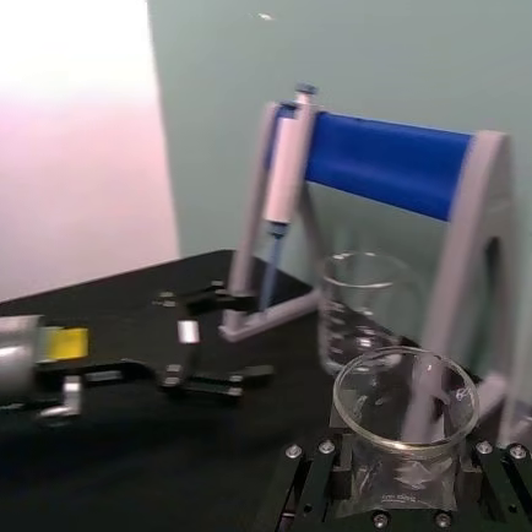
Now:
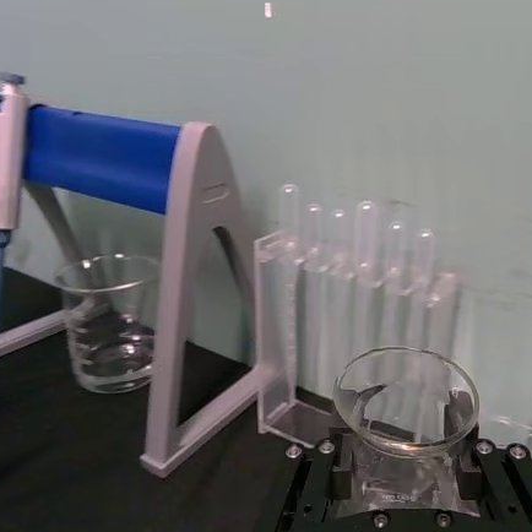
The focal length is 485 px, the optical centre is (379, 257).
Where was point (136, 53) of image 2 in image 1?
[405, 63]
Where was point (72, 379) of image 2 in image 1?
[318, 363]
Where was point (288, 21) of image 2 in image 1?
out of view
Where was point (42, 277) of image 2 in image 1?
[283, 268]
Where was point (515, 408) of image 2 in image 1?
out of view
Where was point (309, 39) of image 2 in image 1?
out of view
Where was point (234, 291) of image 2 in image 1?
[474, 299]
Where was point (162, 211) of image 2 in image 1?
[443, 217]
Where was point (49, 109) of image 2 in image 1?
[331, 116]
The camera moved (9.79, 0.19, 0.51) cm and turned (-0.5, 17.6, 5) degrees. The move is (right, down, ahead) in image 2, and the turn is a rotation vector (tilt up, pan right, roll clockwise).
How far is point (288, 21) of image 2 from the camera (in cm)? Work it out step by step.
In image 1: out of view, so can't triangulate
Depth by eye ≈ 38.7 cm
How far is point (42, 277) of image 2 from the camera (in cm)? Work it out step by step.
In image 1: (283, 268)
Lens distortion: small
Without the rotation = (283, 268) rotated by (0.5, -17.6, -5) degrees = (114, 281)
Shift in x = 114 - 42 = 72 px
Pixels from centre = 114 - 379 = -265 px
Depth = (focal length × move right - pixels from centre × move ahead) / shift = (485 × 9.79 - (-265) × 0.51) / 72 = (4748.15 - (-135.15)) / 72 = 4883.3 / 72 = 67.8 cm
